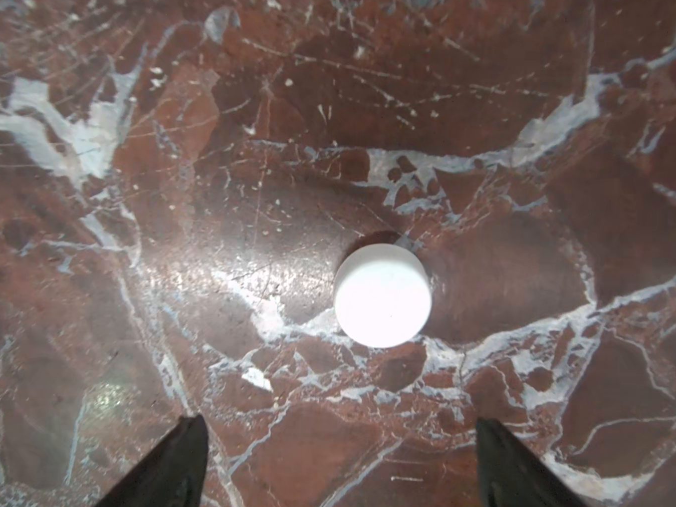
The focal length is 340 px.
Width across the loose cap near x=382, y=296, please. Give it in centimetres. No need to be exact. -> 4 centimetres
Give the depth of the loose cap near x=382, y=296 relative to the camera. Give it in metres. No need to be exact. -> 0.13 metres
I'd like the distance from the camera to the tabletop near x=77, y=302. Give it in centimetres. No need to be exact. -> 15 centimetres
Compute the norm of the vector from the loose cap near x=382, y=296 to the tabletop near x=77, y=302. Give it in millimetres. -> 135 millimetres
